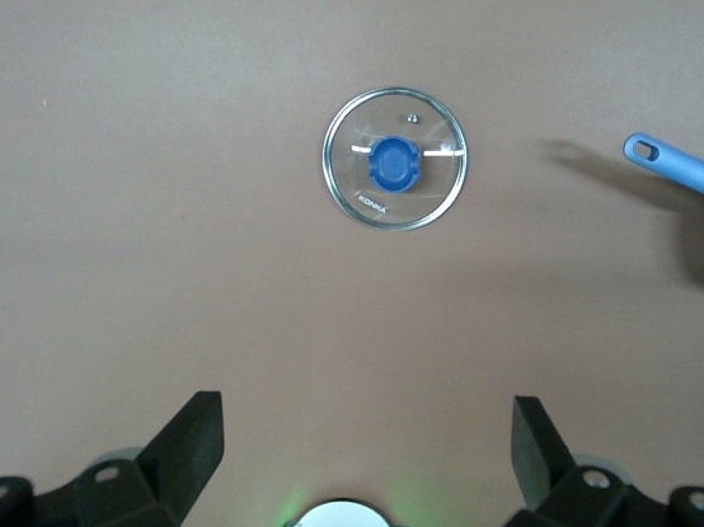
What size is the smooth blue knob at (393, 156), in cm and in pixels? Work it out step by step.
Actual size: about 6.2 cm
Edges: (392, 136), (396, 192)
Apparent size = sqrt((396 - 392)^2 + (192 - 136)^2) = 56 px
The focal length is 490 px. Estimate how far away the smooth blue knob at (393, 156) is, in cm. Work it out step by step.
Distance = focal length * actual size / apparent size = 490 * 6.2 / 56 = 54.2 cm
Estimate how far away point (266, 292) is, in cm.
64.0
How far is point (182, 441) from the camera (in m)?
0.122
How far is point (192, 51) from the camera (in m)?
0.574
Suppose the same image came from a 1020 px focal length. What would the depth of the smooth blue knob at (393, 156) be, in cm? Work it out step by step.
Distance = focal length * actual size / apparent size = 1020 * 6.2 / 56 = 112.9 cm
